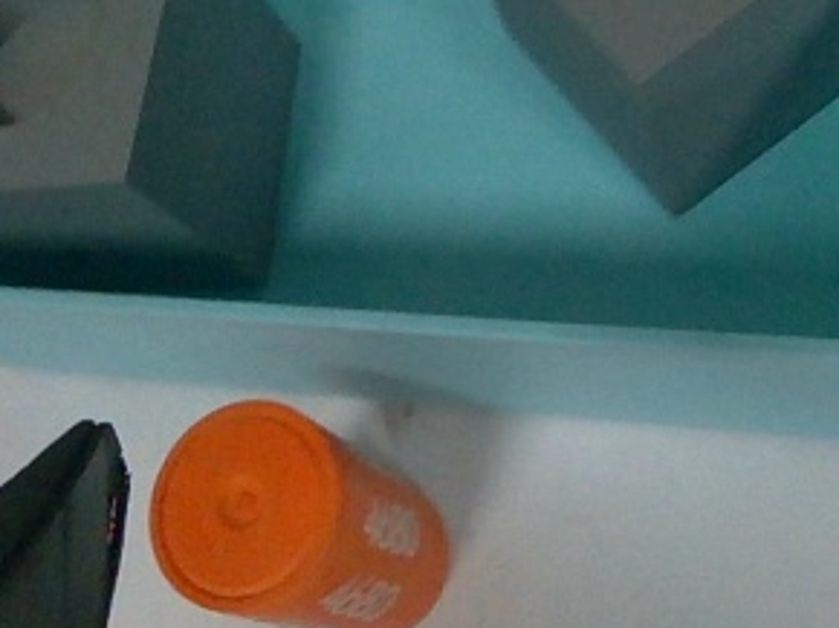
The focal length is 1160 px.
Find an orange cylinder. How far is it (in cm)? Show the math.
Location: (273, 522)
Opposite edges: (278, 624), (323, 430)
Apparent span = √((323 - 278)² + (624 - 430)²) = 199 px
Physical span ≈ 4.3 cm
Depth = focal length × physical span / apparent span = 1160 × 4.3 / 199 = 25.1 cm
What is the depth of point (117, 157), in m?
0.296
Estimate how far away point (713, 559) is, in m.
0.295
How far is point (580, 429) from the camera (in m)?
0.319
